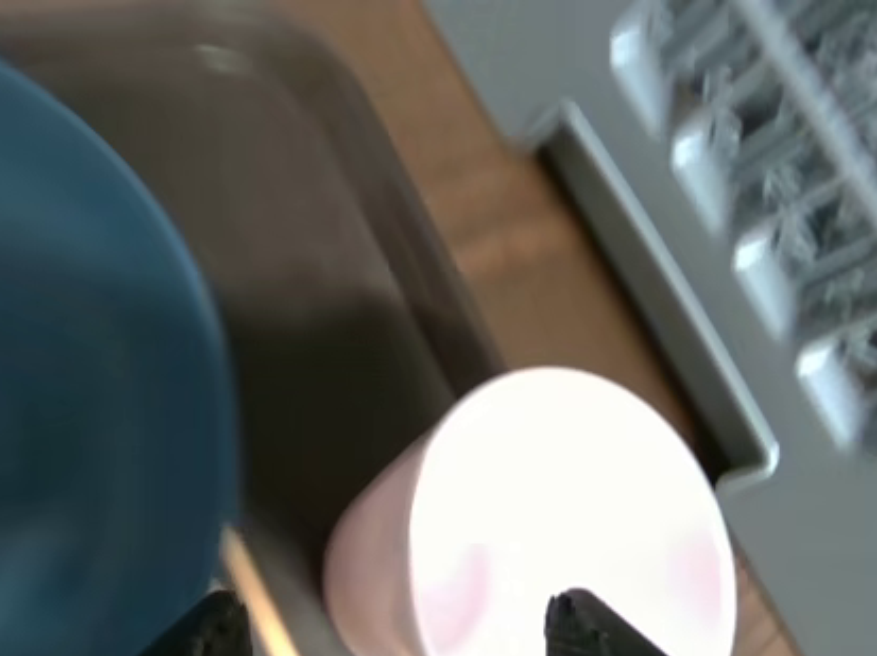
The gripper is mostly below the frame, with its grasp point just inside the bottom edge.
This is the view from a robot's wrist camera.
If you compare the brown tray at pixel (226, 105) and the cup at pixel (593, 480), the one nearest the gripper jaws is the cup.
